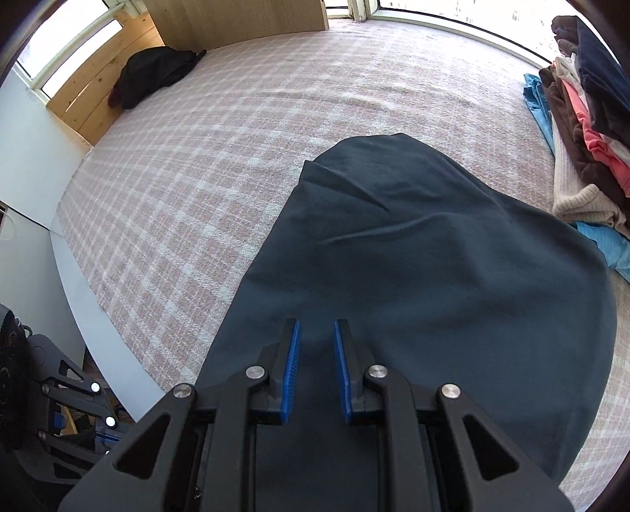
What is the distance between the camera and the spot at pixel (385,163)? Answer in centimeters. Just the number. 16.7
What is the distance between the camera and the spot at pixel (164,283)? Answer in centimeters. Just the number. 19.7
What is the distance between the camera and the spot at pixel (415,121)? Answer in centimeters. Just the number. 18.9
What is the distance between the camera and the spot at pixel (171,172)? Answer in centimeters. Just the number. 24.9
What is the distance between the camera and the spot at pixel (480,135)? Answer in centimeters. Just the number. 17.0
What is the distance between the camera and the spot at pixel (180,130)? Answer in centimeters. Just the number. 28.2
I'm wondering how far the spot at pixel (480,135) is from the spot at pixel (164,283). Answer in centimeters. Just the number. 33.5
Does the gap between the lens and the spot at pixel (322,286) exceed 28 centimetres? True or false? false
